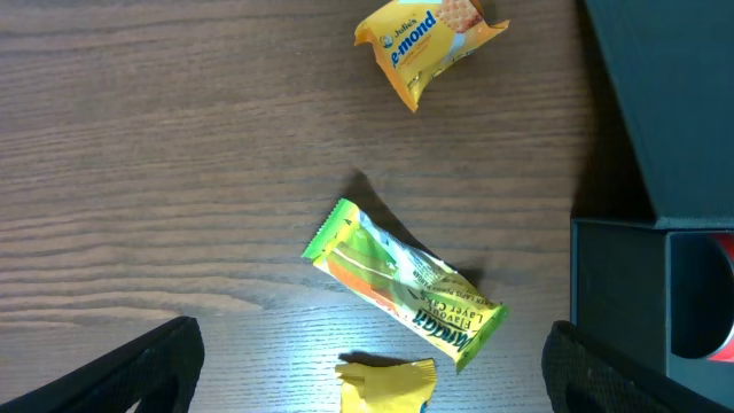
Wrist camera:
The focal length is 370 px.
1. Suppose the image is mirrored top-to-bottom; is the green packet at (406, 281) then positioned lower in it than the yellow packet at (381, 389)?
yes
2. If you pan a magnifier upward starting at the photo's bottom edge, which of the green packet at (406, 281) or the yellow packet at (381, 389) does it pass over first?
the yellow packet
